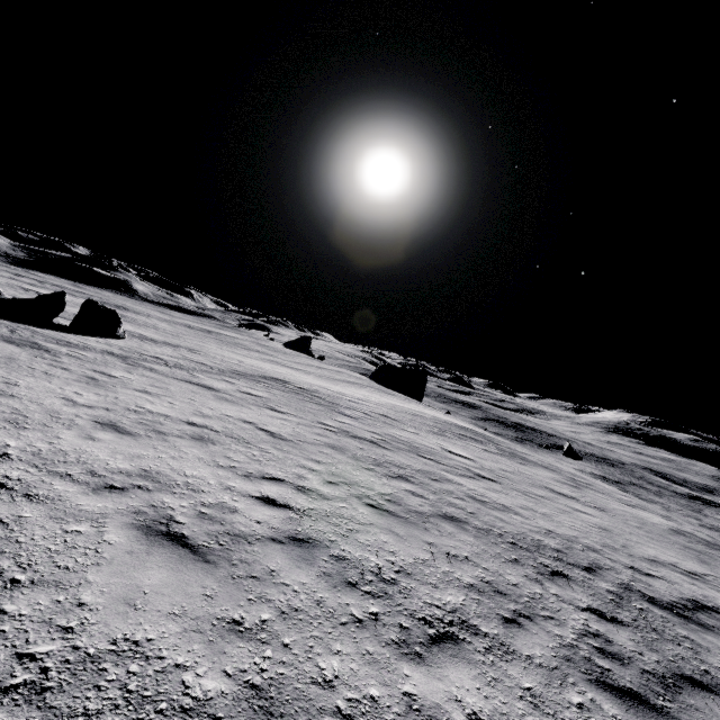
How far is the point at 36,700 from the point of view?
2.39 m

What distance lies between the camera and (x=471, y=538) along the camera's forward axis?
730 cm

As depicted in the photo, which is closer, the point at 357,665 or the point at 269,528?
the point at 357,665

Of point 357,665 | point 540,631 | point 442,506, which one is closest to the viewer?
point 357,665

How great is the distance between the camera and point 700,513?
69.1 metres

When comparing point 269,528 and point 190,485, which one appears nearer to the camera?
point 269,528

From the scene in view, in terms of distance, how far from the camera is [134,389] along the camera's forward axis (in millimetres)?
10898

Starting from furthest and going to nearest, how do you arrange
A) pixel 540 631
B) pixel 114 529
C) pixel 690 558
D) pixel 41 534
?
pixel 690 558 > pixel 540 631 > pixel 114 529 > pixel 41 534

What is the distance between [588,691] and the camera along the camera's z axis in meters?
4.09

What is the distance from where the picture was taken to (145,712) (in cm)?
252

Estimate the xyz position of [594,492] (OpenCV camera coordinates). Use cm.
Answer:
(1314, 741, 2017)

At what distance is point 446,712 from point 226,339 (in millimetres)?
69795

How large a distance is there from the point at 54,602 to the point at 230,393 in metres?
11.9

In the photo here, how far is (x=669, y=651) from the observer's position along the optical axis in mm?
5504

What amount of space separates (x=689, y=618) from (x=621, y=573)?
1287mm

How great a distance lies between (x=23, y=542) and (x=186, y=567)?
1590mm

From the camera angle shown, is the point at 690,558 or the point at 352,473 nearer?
the point at 352,473

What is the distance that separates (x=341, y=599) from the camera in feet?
14.0

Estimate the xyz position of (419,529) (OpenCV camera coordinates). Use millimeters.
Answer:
(1132, 3246, 6902)

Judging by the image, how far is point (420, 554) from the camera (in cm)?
597

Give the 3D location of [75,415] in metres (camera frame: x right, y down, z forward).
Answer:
(-5.83, 1.14, 7.38)

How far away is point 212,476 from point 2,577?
3.30 m

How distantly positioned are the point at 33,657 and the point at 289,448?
22.9 feet
